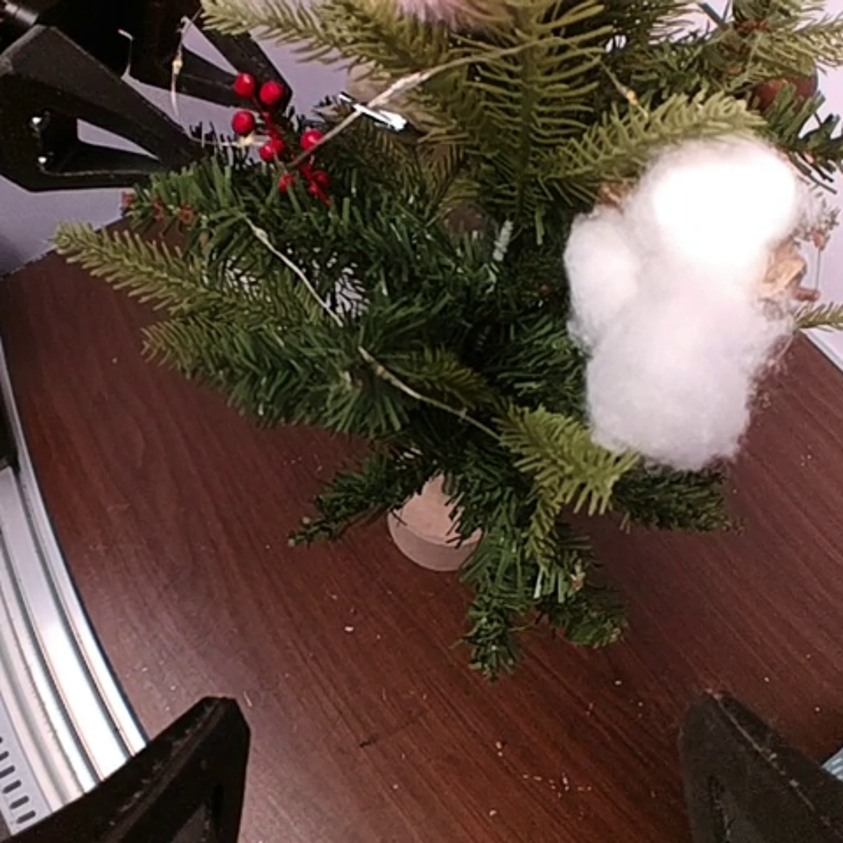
Q: In the gripper's own coordinates, how far up or down is the small red bauble near <246, 83> from its approach axis?
A. 4.8 inches down
B. 4.8 inches up
A: B. 4.8 inches up
Q: Find the left/right offset of the small red bauble near <246, 83> relative to the tips of the gripper.
A. 2.9 inches left
B. 2.9 inches right
A: A. 2.9 inches left
Q: how far do I still have to push forward to be even with the small red bauble near <246, 83>
A. 5.5 inches
B. 3.2 inches
A: A. 5.5 inches
